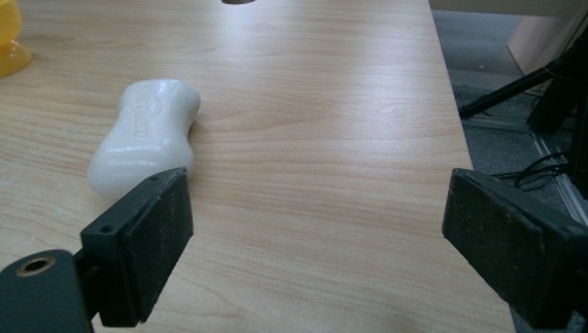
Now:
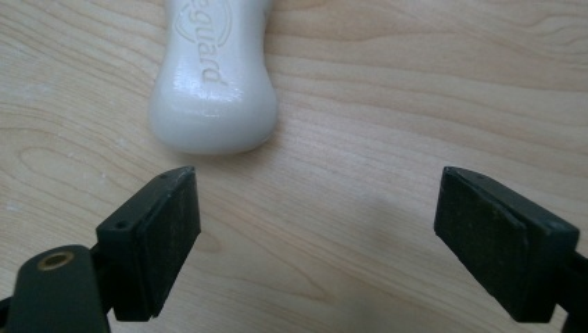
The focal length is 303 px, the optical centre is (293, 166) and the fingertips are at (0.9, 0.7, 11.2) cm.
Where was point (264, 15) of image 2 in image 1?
[188, 113]
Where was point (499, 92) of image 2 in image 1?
[367, 144]
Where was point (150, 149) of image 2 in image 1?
[84, 211]
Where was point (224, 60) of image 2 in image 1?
[152, 126]
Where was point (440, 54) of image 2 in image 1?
[320, 130]
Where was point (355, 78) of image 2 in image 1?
[260, 148]
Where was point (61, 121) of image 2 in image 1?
[9, 203]
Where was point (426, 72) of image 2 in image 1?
[312, 140]
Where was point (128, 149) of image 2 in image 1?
[64, 214]
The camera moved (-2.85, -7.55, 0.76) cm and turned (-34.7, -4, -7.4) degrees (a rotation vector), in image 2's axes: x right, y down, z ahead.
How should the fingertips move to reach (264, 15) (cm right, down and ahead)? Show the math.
Match in image 1: (188, 113)
Lens distortion: small
Without the rotation = (188, 113) rotated by (34.7, 4, 7.4) degrees = (201, -147)
Disparity in y = -147 - 15 = -162 px
Pixels from centre = -147 - 166 = -313 px
Depth = (focal length * move down - pixels from centre * move ahead) / disparity = (303 * (-7.55) - (-313) * 0.76) / (-162) = (-2287.65 - (-237.88)) / (-162) = -2049.77 / (-162) = 12.7 cm
Right of the camera = (x - centre x) * depth / focal length = (264 - 293) * 12.7 / 303 = -1.2 cm
Down from the camera = (y - centre y) * depth / focal length = (15 - 166) * 12.7 / 303 = -6.3 cm
From the fingertips = (right, down, depth) - fingertips = (-1.2, -6.3, 12.7) - (0.9, 0.7, 11.2) = (-2.1, -7.0, 1.5) cm
Between the fingers? no
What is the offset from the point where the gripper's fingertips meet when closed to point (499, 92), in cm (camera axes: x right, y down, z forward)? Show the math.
Match in image 1: (367, 144)
Lens distortion: small
Without the rotation = (367, 144) rotated by (34.7, 4, 7.4) degrees = (431, -65)
Disparity in y = -65 - 92 = -157 px
Pixels from centre = -65 - 166 = -231 px
Depth = (focal length * move down - pixels from centre * move ahead) / disparity = (303 * (-7.55) - (-231) * 0.76) / (-157) = (-2287.65 - (-175.56)) / (-157) = -2112.09 / (-157) = 13.5 cm
Right of the camera = (x - centre x) * depth / focal length = (499 - 293) * 13.5 / 303 = 9.2 cm
Down from the camera = (y - centre y) * depth / focal length = (92 - 166) * 13.5 / 303 = -3.3 cm
From the fingertips = (right, down, depth) - fingertips = (9.2, -3.3, 13.5) - (0.9, 0.7, 11.2) = (8.3, -4.0, 2.3) cm
Between the fingers? no
